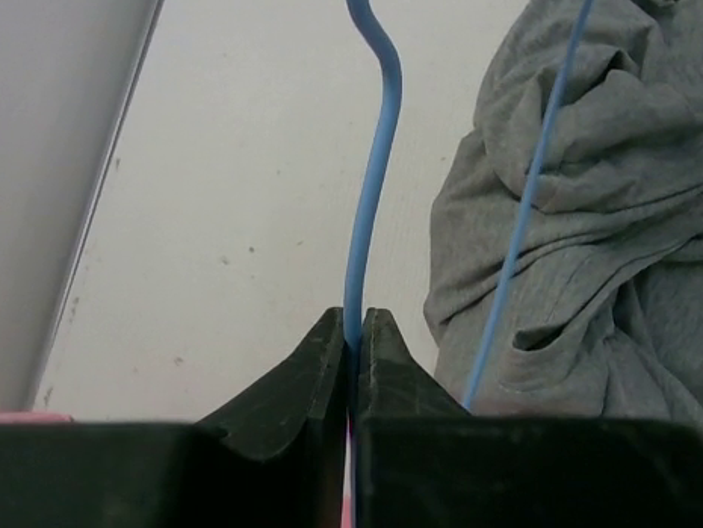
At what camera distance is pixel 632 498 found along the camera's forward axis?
3.1cm

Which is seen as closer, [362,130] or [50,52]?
[362,130]

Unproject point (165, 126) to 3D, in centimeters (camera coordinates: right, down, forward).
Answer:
(-18.3, -13.6, 58.9)

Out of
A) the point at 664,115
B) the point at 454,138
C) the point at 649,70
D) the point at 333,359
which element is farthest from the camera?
the point at 454,138

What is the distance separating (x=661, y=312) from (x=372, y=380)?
11.19 inches

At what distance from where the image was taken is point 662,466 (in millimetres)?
32

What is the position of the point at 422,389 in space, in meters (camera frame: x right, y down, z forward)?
(0.011, 0.020, 0.093)

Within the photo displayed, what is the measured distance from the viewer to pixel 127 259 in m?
0.55

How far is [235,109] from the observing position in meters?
0.55

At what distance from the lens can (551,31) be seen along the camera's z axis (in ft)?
1.23

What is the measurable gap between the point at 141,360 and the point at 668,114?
1.405 feet

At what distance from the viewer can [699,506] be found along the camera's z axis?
1.20 inches

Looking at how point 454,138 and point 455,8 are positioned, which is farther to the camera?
point 455,8

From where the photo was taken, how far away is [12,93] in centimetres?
58.6

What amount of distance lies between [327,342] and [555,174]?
0.24 m

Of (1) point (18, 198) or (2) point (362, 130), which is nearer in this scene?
(2) point (362, 130)

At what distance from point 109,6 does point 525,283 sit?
59.9cm

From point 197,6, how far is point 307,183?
288 millimetres

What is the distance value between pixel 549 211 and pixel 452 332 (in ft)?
0.28

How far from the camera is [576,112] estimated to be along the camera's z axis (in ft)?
1.05

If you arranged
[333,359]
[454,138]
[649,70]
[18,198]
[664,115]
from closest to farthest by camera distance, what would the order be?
[333,359]
[664,115]
[649,70]
[454,138]
[18,198]

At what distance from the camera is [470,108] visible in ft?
1.42

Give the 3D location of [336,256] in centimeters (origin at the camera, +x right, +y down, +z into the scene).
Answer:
(-1.1, -0.6, 44.6)
